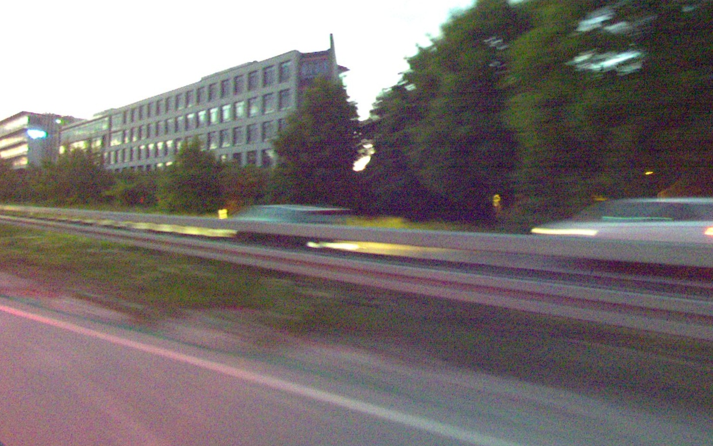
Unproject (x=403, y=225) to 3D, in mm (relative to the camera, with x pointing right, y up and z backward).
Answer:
(652, -33, -7038)

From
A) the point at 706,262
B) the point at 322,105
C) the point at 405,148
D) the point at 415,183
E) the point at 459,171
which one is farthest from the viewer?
the point at 322,105

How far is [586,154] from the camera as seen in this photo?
1941 centimetres

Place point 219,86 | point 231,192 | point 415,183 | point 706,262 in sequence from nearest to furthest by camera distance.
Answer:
1. point 706,262
2. point 415,183
3. point 231,192
4. point 219,86

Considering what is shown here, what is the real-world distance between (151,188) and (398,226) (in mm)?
60036

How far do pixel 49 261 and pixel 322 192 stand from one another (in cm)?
3451

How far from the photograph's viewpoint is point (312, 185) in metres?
39.2

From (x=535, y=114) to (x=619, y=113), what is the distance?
281cm

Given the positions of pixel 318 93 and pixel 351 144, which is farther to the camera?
pixel 318 93

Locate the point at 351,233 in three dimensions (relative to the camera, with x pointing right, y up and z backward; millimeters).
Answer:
(-57, -144, -7384)

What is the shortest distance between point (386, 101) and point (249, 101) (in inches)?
1456

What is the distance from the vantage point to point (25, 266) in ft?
36.7

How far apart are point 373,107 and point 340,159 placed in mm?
5078

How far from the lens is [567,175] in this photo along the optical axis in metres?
19.2

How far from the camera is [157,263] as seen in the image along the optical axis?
1046 cm

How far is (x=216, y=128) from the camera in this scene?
7328 centimetres

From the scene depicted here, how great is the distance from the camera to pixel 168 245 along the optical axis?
1133 centimetres

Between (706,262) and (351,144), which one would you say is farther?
(351,144)

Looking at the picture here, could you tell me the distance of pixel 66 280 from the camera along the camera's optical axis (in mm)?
9691

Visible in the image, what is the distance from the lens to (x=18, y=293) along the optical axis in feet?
29.7

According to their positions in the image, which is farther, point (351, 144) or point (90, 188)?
point (90, 188)

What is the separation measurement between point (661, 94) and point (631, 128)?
1.35 metres

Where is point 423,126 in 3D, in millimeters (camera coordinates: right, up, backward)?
(3624, 5080, -27327)
